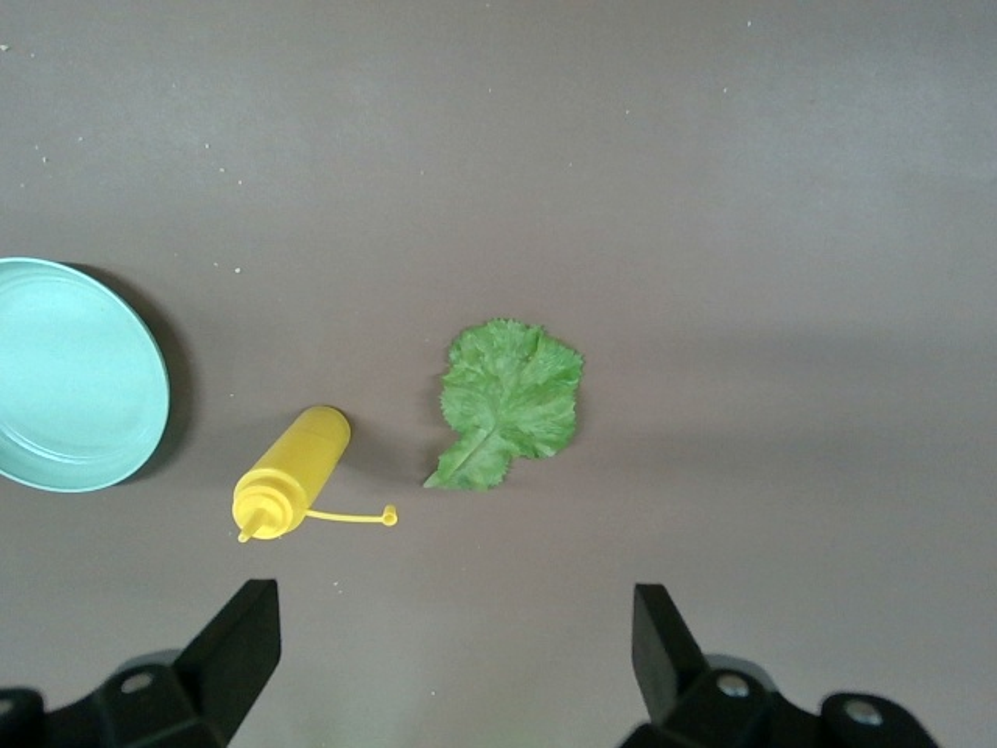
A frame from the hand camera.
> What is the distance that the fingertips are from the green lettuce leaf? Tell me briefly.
The gap between the jaw tips and the green lettuce leaf is about 33.6 cm.
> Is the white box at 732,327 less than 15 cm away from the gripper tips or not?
No white box in view, so I can't say.
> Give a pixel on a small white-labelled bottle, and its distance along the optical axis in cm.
I can't find the small white-labelled bottle in this picture.
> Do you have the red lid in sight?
no
